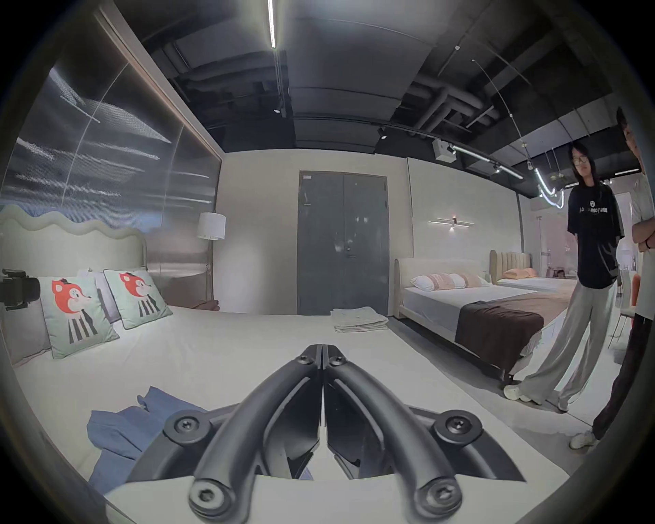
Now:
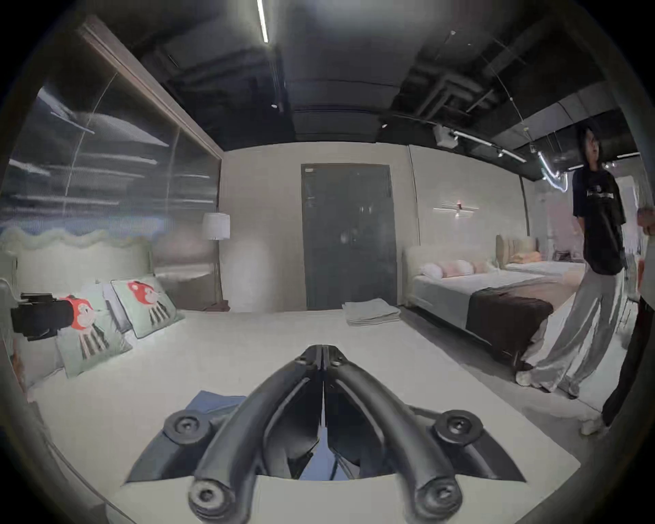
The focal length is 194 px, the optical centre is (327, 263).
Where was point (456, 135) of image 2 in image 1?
[455, 150]
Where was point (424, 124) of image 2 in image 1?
[424, 137]
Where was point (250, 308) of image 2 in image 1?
[240, 310]
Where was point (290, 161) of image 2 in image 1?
[289, 167]
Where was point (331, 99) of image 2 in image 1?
[333, 108]
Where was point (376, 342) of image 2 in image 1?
[361, 348]
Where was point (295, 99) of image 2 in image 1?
[298, 105]
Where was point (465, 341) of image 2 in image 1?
[453, 354]
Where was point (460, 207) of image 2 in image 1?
[454, 221]
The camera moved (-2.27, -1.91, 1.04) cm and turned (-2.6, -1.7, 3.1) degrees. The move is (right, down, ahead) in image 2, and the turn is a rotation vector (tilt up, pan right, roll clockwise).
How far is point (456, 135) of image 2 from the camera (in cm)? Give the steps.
Same point in image 1: (455, 150)
Lens distortion: too large to triangulate
Depth ≈ 206.4 cm
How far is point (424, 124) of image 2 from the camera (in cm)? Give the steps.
Same point in image 1: (424, 137)
Lens distortion: too large to triangulate
Depth ≈ 288.4 cm
